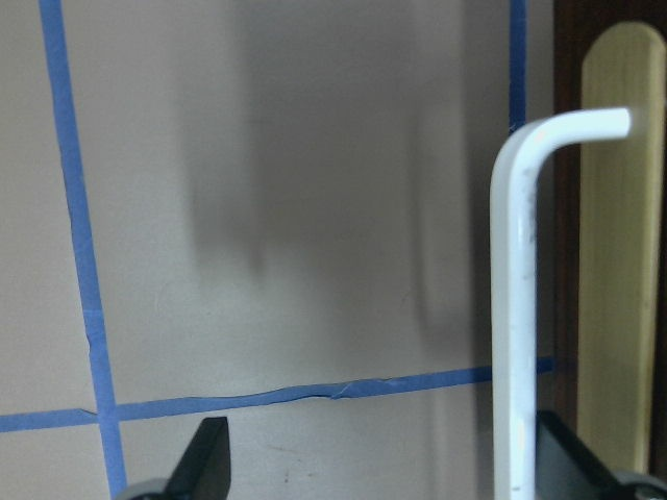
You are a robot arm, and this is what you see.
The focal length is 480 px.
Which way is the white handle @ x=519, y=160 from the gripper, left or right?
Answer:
right
